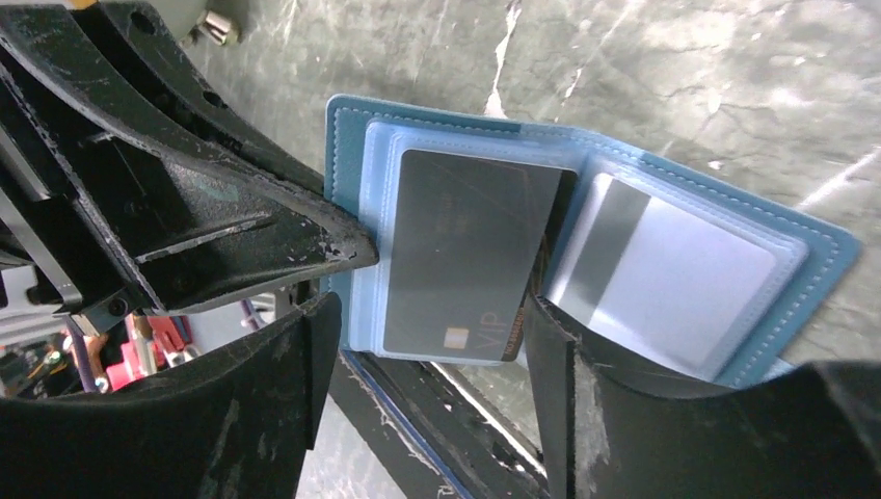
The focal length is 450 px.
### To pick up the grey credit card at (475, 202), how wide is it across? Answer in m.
That'd be about 0.048 metres.

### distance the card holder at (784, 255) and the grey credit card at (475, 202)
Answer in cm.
Straight line: 8.5 centimetres.

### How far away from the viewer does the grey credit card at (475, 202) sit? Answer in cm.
14.1 centimetres.

